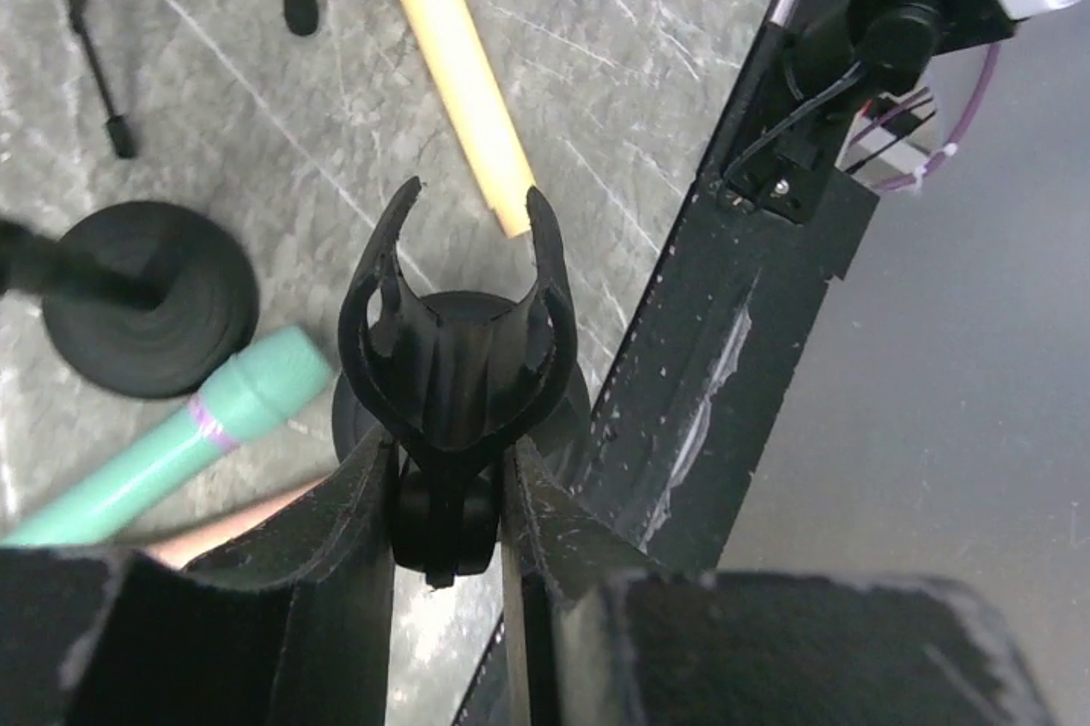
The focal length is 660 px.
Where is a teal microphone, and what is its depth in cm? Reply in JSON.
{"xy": [273, 376], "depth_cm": 33.6}
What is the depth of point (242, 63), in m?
0.375
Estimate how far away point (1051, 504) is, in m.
0.483
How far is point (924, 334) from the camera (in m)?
0.460
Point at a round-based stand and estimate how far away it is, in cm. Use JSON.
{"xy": [146, 353], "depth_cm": 34.9}
